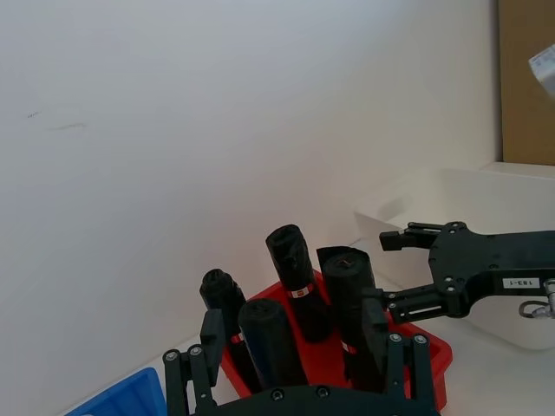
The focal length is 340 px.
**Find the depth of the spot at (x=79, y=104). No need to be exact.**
41 cm

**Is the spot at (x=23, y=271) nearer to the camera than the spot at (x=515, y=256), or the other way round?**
The spot at (x=515, y=256)

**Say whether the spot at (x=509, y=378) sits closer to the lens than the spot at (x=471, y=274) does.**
No

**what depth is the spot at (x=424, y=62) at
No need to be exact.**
67 cm

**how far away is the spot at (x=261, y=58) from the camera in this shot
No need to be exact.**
51 cm

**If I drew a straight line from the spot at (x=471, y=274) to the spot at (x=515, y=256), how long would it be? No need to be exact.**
3 cm

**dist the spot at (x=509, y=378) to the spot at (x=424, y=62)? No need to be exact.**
57 cm

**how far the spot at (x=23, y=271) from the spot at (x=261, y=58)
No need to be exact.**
43 cm

